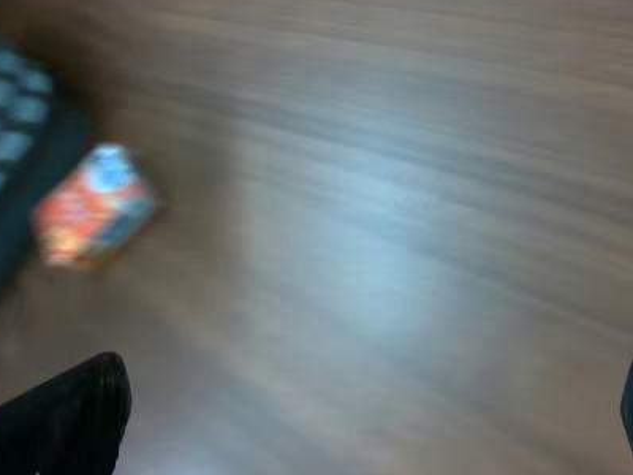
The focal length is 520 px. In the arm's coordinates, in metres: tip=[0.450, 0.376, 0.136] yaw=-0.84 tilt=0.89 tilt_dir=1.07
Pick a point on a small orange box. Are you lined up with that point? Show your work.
Small orange box: at (94, 209)
Spot straight below the gripper: (503, 394)
Error right in the image ~ -0.244 m
Error up in the image ~ 0.107 m
Image right, in the arm's axes = (cos(yaw), sin(yaw)) = (cos(-0.84), sin(-0.84)) = (0.667, -0.745)
Image up, in the arm's axes = (-sin(yaw), cos(yaw)) = (0.745, 0.667)
Move = error right * image right + error up * image up = -0.244 * (0.667, -0.745) + 0.107 * (0.745, 0.667) = (-0.083, 0.253) m
New position = tip + move = (0.450, 0.376) + (-0.083, 0.253) = (0.367, 0.629) m
Length of the move = sqrt((-0.083)**2 + 0.253**2) = 0.266 m
Lined up (within 0.02 m)? 0.266 >= 0.02, so no
